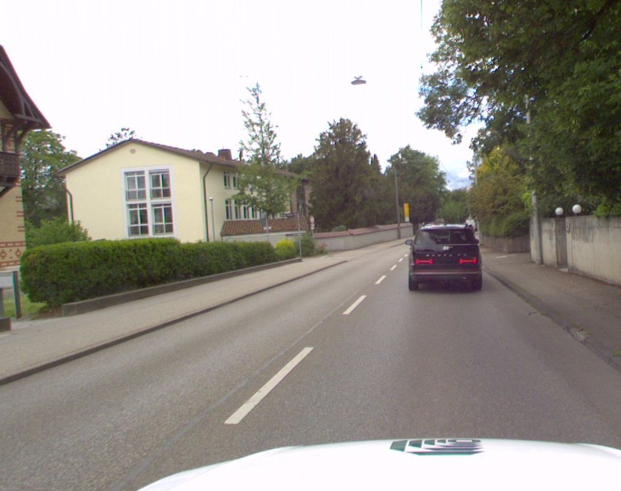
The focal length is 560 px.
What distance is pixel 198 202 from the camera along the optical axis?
49.5 metres

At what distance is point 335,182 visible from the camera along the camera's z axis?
60252mm

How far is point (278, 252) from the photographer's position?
3708cm

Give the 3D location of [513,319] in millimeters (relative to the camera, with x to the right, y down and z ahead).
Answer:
(3594, 1296, 9252)

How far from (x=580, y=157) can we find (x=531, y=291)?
5.59m

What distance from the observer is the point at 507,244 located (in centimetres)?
2720

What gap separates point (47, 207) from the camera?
252 feet

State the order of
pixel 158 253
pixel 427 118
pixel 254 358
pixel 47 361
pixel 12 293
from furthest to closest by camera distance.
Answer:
pixel 427 118, pixel 158 253, pixel 12 293, pixel 47 361, pixel 254 358

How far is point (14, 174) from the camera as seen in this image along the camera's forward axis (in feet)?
81.5

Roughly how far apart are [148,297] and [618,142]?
14.3 meters

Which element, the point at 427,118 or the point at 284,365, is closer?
the point at 284,365

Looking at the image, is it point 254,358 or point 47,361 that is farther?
point 47,361

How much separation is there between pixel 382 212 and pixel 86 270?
4915 centimetres

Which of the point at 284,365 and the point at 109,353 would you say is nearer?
the point at 284,365

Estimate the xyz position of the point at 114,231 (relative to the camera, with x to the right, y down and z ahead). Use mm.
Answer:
(-15864, -1241, 52093)

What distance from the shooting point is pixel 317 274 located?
25.6 metres

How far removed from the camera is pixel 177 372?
7.27m

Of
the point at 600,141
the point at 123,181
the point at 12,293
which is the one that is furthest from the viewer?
the point at 123,181

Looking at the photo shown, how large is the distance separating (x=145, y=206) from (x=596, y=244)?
1729 inches

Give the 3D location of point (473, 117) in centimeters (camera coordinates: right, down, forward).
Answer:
(748, -579, 2414)

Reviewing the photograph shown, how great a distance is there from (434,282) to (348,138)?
49.4 meters

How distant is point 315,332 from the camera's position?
9038 millimetres

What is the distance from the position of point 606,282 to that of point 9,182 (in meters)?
22.8
